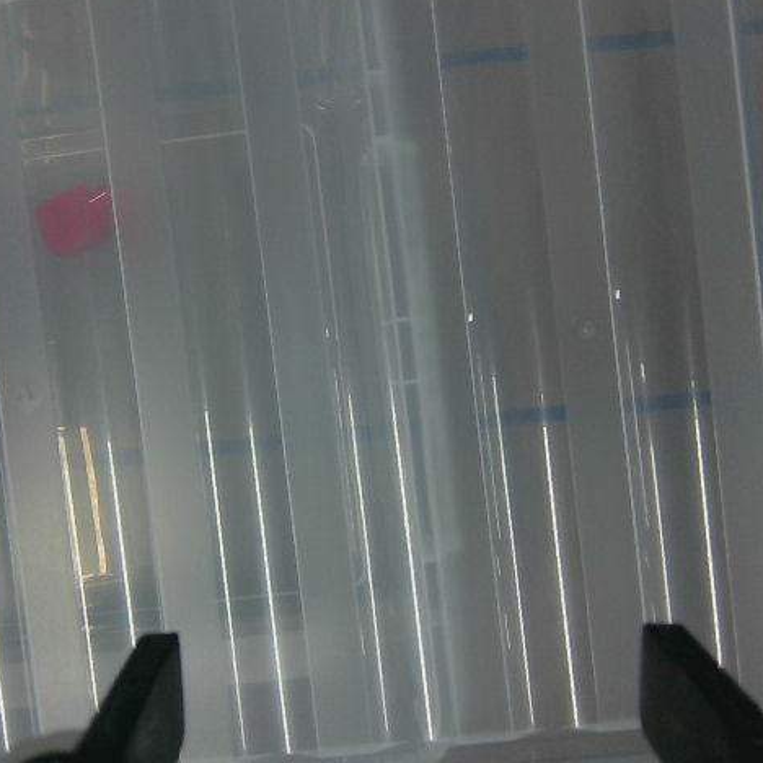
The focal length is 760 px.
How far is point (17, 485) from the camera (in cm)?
51.2
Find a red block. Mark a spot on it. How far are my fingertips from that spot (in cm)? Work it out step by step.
Where the fingertips would meet: pixel (406, 644), depth: about 16.0 cm
Red block: pixel (77, 217), depth: about 50.5 cm
Ahead = object depth - fingertip depth = 50.5 - 16.0 = 34.5 cm
Right of the fingertips: about -19.4 cm
Down from the fingertips: about -16.0 cm
Total distance = sqrt(ahead^2 + right^2 + down^2) = sqrt(34.5^2 + (-19.4)^2 + (-16.0)^2) = 42.7 cm
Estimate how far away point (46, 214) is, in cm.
50.6
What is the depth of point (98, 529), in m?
0.51
